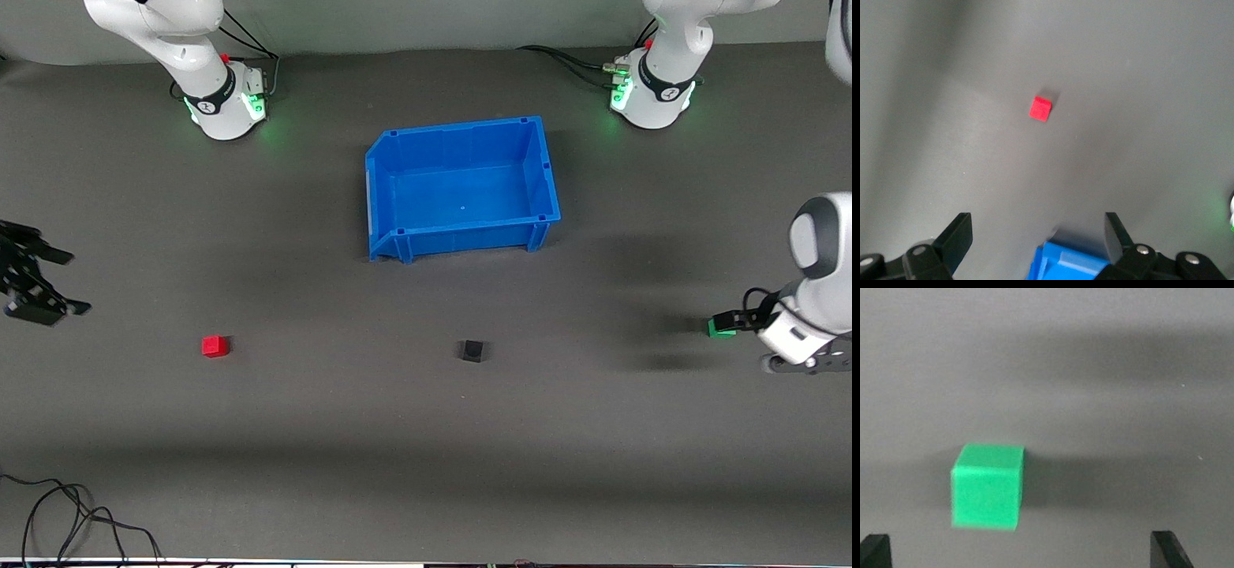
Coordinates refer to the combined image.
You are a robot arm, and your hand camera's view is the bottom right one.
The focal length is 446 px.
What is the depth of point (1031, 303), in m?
0.24
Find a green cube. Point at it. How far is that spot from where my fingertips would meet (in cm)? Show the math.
Where the fingertips would meet: at (1022, 561), depth ≈ 16.4 cm
Green cube: at (989, 488), depth ≈ 23.2 cm
Forward = object depth - fingertip depth = 23.2 - 16.4 = 6.8 cm
Right of the fingertips ≈ -2.2 cm
Down from the fingertips ≈ -1.3 cm
Distance = sqrt(forward^2 + right^2 + down^2) = sqrt(6.8^2 + (-2.2)^2 + (-1.3)^2) = 7.3 cm
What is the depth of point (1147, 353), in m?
0.25
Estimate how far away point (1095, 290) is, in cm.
24.1
